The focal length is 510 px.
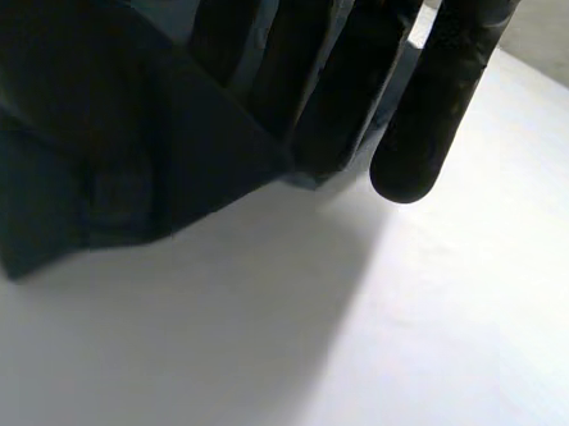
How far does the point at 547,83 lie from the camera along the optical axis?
62.3cm

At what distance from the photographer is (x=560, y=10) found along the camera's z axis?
608 millimetres

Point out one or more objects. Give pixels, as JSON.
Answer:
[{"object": "shorts", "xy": [74, 166]}]

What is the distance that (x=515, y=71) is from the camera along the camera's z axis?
611 millimetres

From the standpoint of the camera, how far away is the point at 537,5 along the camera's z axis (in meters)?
0.612

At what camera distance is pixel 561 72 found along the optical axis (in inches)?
25.06
